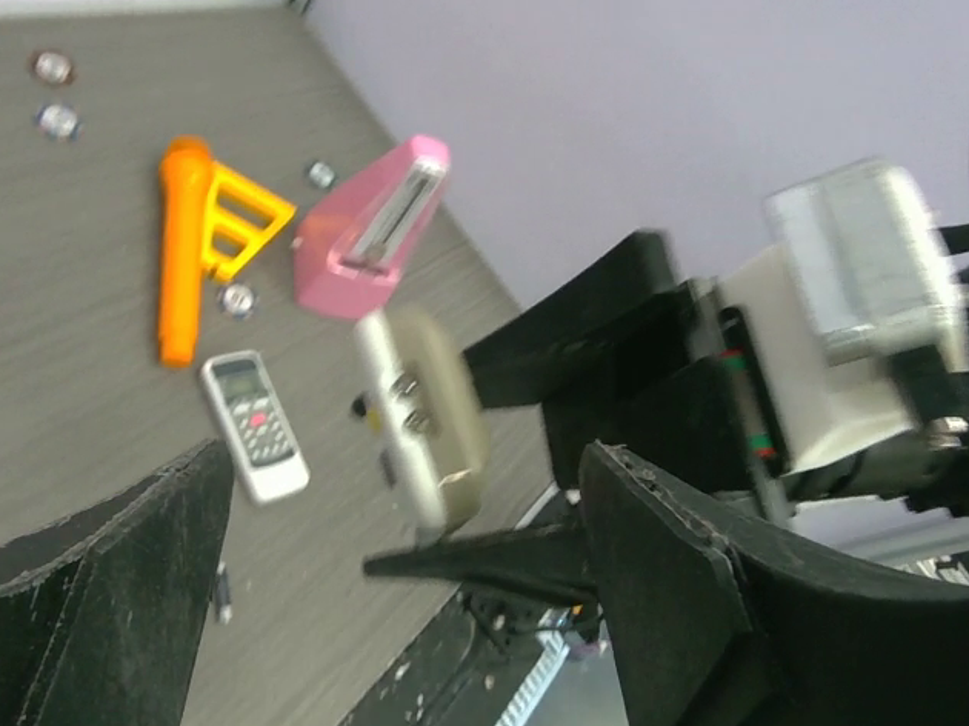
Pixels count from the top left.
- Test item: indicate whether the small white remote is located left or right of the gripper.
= left
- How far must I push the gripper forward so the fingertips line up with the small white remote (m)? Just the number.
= 0.232
